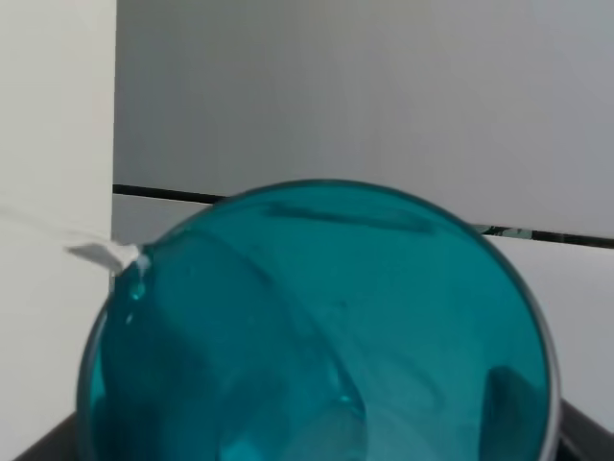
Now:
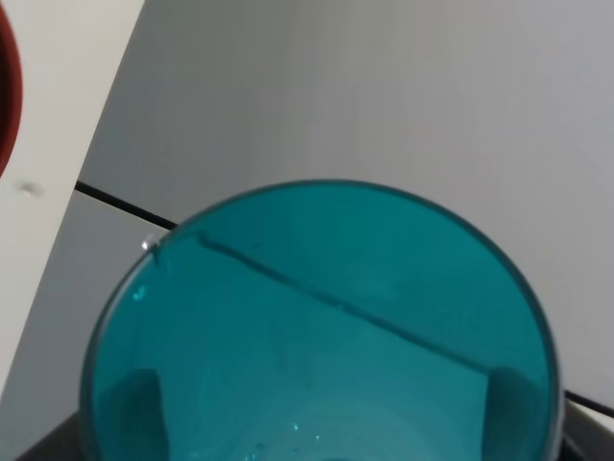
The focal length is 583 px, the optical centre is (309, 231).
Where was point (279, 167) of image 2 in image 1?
[319, 106]
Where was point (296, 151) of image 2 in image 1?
[332, 83]
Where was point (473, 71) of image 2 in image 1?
out of view
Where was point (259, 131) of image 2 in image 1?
[287, 75]
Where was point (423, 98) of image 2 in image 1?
out of view
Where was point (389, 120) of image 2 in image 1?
[422, 14]
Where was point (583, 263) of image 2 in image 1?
out of view
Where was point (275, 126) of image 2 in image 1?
[303, 64]
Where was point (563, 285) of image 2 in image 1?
out of view
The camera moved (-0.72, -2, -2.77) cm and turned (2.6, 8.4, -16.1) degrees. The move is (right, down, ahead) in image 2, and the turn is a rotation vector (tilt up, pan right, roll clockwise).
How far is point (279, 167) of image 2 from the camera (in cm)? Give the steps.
Same point in image 1: (319, 106)
Lens distortion: small
Without the rotation = (319, 106) rotated by (-2.6, -8.4, 16.1) degrees = (265, 128)
Shift in y = 128 - 167 = -39 px
Pixels from centre = 128 - 231 = -103 px
Depth = (focal length * move down - pixels from centre * move ahead) / shift = (583 * (-2) - (-103) * (-2.77)) / (-39) = (-1166 - 285.31) / (-39) = -1451.31 / (-39) = 37.2 cm
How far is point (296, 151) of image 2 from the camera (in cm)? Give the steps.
Same point in image 1: (332, 83)
Lens distortion: small
Without the rotation = (332, 83) rotated by (-2.6, -8.4, 16.1) degrees = (284, 111)
Shift in y = 111 - 151 = -40 px
Pixels from centre = 111 - 231 = -120 px
Depth = (focal length * move down - pixels from centre * move ahead) / shift = (583 * (-2) - (-120) * (-2.77)) / (-40) = (-1166 - 332.4) / (-40) = -1498.4 / (-40) = 37.5 cm
